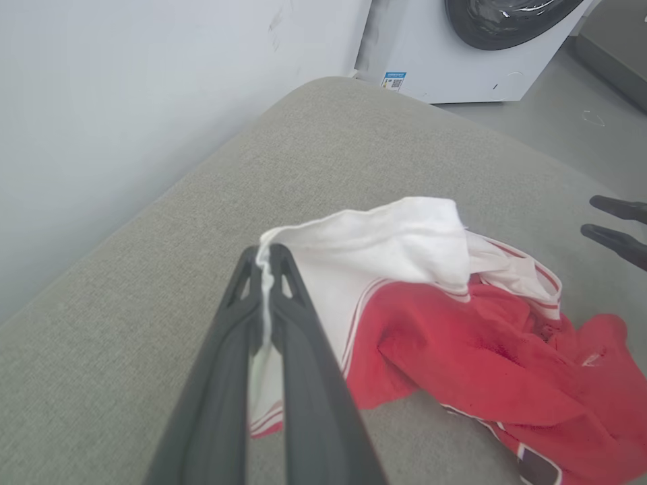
[INFO] extra camera distance the plain wall @ (20, 134) compared to the surface at (579, 455): 6 cm.
[INFO] farthest of the surface at (572, 300) and the surface at (91, 365): The surface at (572, 300).
[INFO] the surface at (444, 435) / the plain wall @ (20, 134) distance: 46 cm.
